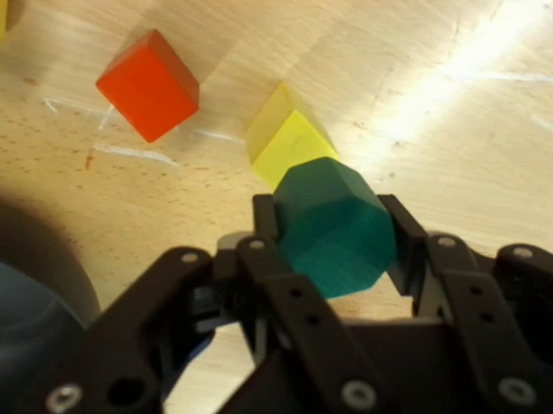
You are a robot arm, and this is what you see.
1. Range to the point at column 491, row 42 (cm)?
21.2cm.
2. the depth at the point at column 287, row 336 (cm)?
8.2cm.
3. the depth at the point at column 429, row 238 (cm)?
12.9cm.
